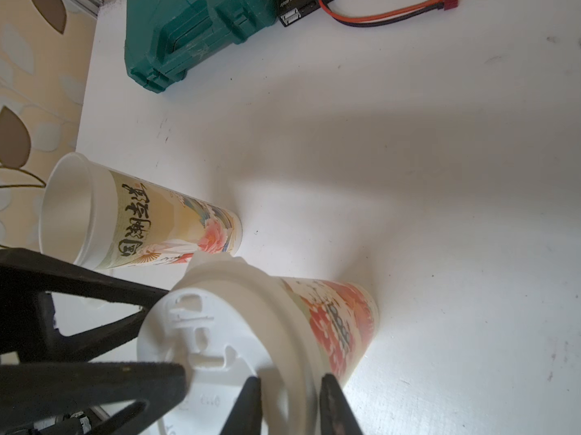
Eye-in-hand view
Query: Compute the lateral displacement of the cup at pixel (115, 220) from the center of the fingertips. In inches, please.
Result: left 5.0 in
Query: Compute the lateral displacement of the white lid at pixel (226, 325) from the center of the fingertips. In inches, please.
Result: left 1.0 in
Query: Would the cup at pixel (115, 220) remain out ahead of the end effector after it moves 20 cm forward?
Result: no
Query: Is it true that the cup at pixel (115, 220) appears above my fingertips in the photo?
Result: yes
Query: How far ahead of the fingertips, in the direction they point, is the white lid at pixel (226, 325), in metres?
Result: about 0.020 m
